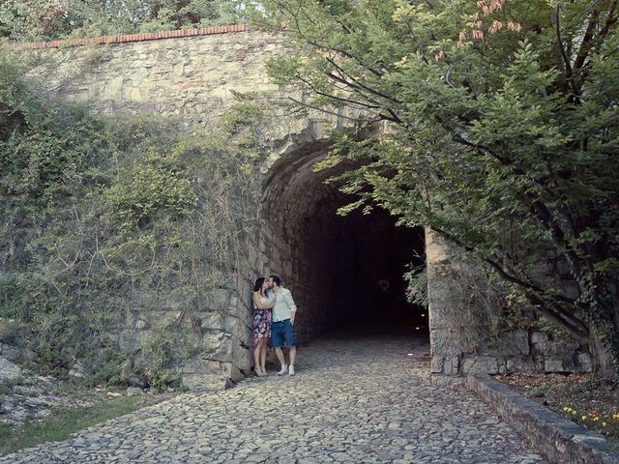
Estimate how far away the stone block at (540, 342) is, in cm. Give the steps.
Opposite edges: (539, 331), (539, 354)
Physical span ≈ 24.4 cm
Apparent span = 354 − 331 = 23 px
Focal length ≈ 580 px
Distance = focal length × physical span ÷ apparent span = 580 × 24.4 ÷ 23 = 615.3 cm
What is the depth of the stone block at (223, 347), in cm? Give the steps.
Opposite edges: (224, 333), (223, 362)
Physical span ≈ 32.1 cm
Apparent span = √((224 − 223)² + (362 − 333)²) = 29 px
Distance = focal length × physical span ÷ apparent span = 580 × 32.1 ÷ 29 = 642.0 cm
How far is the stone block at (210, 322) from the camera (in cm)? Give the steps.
Opposite edges: (200, 321), (223, 321)
Physical span ≈ 25.4 cm
Apparent span = 223 − 200 = 23 px
Distance = focal length × physical span ÷ apparent span = 580 × 25.4 ÷ 23 = 640.5 cm
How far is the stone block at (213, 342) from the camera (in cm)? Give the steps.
Opposite edges: (211, 331), (211, 352)
Physical span ≈ 23.9 cm
Apparent span = 352 − 331 = 21 px
Distance = focal length × physical span ÷ apparent span = 580 × 23.9 ÷ 21 = 660.1 cm
